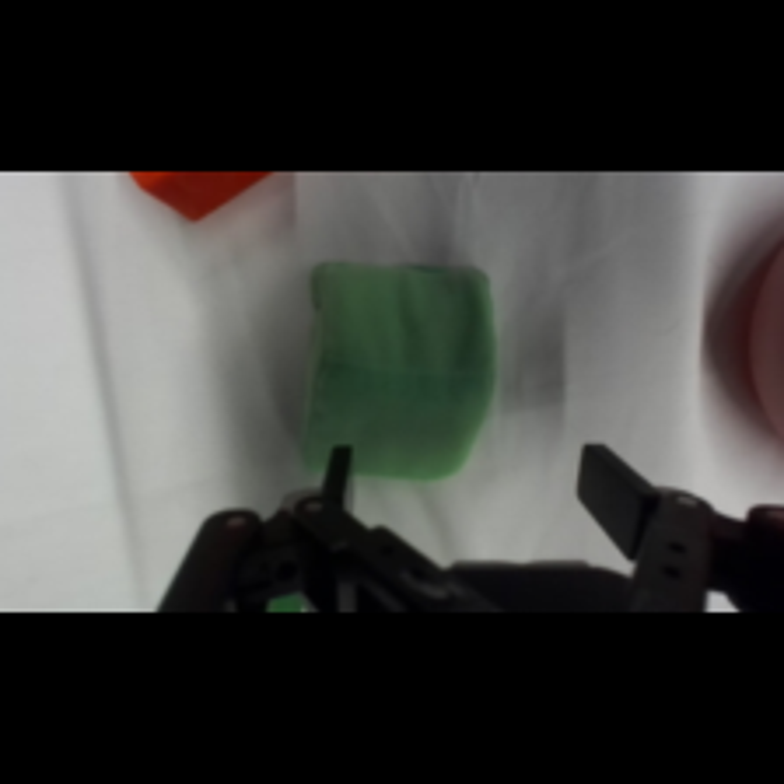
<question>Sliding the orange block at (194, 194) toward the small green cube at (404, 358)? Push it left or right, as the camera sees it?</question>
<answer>right</answer>
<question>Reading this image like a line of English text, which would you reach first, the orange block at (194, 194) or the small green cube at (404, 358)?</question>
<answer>the orange block</answer>
